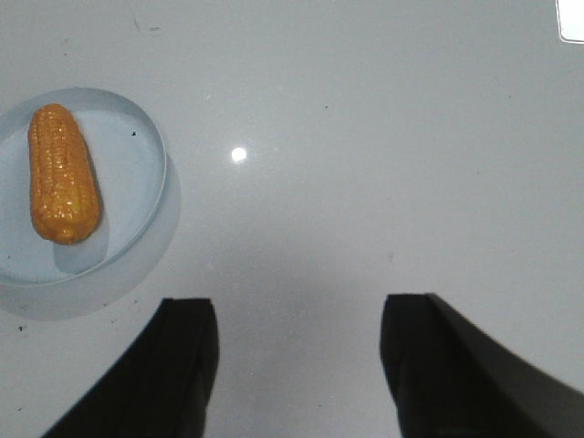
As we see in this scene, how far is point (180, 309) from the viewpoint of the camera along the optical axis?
0.10 meters

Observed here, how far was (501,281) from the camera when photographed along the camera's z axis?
339 mm

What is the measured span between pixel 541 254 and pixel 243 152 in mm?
253

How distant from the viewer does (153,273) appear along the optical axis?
0.36 meters

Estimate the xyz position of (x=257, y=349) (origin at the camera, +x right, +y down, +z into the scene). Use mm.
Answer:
(-23, 103, 329)

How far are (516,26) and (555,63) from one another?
0.05 metres

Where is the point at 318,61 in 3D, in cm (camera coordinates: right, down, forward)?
(2.8, -14.1, 43.4)

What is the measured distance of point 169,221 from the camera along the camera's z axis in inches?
14.70

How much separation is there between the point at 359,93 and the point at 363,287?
0.18m

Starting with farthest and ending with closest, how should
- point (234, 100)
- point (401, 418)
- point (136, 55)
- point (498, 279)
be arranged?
point (136, 55) > point (234, 100) > point (498, 279) > point (401, 418)

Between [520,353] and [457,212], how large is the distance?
11.2 centimetres

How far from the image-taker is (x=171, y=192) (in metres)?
0.38

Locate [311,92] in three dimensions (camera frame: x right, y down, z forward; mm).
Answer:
(21, -108, 420)

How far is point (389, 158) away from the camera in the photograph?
0.39 m

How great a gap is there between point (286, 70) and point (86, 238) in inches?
9.22

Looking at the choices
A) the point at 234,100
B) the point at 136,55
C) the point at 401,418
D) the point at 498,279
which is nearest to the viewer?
the point at 401,418

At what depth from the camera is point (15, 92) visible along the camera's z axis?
438 millimetres

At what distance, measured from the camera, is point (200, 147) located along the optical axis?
0.40m

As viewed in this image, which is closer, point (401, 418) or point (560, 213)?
point (401, 418)

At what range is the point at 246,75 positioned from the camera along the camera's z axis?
432 millimetres

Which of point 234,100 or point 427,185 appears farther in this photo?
point 234,100

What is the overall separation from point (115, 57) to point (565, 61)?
1.404 feet
